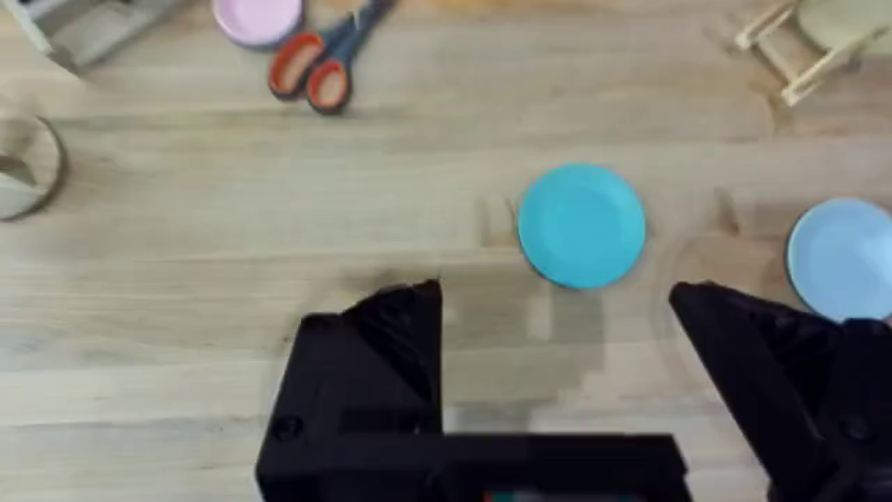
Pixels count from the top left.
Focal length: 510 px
how wide the sky-blue plate located at (580, 216) is?
A) 768 mm
B) 407 mm
C) 114 mm
D) 216 mm
Answer:
C)
How far away does the sky-blue plate located at (580, 216) sit from the point where this was shot?
A) 3467 mm
B) 903 mm
C) 461 mm
D) 1769 mm
Answer:
C)
Measure how far the pink round lid located at (258, 21) and the sky-blue plate located at (580, 216) are from each other.
A) 230 mm
B) 527 mm
C) 799 mm
D) 348 mm
Answer:
D)
